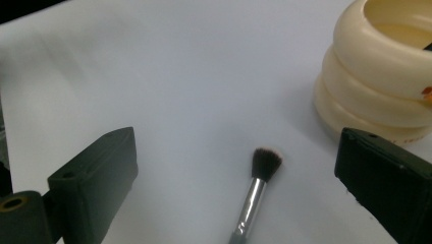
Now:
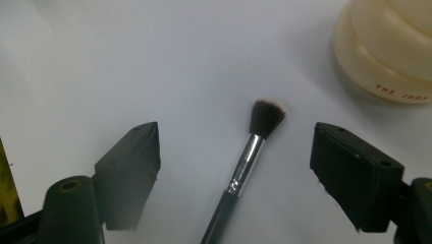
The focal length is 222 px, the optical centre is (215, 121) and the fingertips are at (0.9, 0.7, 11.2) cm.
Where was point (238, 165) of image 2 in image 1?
[244, 207]
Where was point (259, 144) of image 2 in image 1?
[261, 186]
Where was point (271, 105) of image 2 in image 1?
[269, 151]
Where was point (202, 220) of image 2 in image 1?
out of view
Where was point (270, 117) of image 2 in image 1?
[269, 162]
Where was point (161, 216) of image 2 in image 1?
out of view
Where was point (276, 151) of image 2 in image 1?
[279, 192]
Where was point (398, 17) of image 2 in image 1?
[358, 82]
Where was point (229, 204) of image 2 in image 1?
out of view
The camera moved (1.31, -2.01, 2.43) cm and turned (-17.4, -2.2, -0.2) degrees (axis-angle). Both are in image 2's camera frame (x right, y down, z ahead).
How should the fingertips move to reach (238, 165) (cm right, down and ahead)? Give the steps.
Same point in image 1: (244, 207)
Lens distortion: small
Corrected for the turn = (244, 207) rotated by (17.4, 2.2, 0.2) degrees = (250, 136)
Parallax in y = 136 - 165 = -29 px
Pixels from centre = 136 - 121 = 15 px
Depth = (focal length · move down - pixels from centre · move ahead) / parallax = (222 · (-2.01) - 15 · 2.43) / (-29) = (-446.22 - 36.45) / (-29) = -482.67 / (-29) = 16.6 cm
Right of the camera = (x - centre x) · depth / focal length = (238 - 215) · 16.6 / 222 = 1.7 cm
Down from the camera = (y - centre y) · depth / focal length = (165 - 121) · 16.6 / 222 = 3.3 cm
Offset = (right, down, depth) - fingertips = (1.7, 3.3, 16.6) - (0.9, 0.7, 11.2) = (0.8, 2.6, 5.4) cm
Between the fingers? no
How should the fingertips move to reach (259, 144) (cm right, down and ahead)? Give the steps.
Same point in image 1: (261, 186)
Lens distortion: small
Corrected for the turn = (261, 186) rotated by (17.4, 2.2, 0.2) degrees = (268, 117)
Parallax in y = 117 - 144 = -27 px
Pixels from centre = 117 - 121 = -4 px
Depth = (focal length · move down - pixels from centre · move ahead) / parallax = (222 · (-2.01) - (-4) · 2.43) / (-27) = (-446.22 - (-9.72)) / (-27) = -436.5 / (-27) = 16.2 cm
Right of the camera = (x - centre x) · depth / focal length = (259 - 215) · 16.2 / 222 = 3.2 cm
Down from the camera = (y - centre y) · depth / focal length = (144 - 121) · 16.2 / 222 = 1.7 cm
Offset = (right, down, depth) - fingertips = (3.2, 1.7, 16.2) - (0.9, 0.7, 11.2) = (2.3, 1.0, 5.0) cm
Between the fingers? no
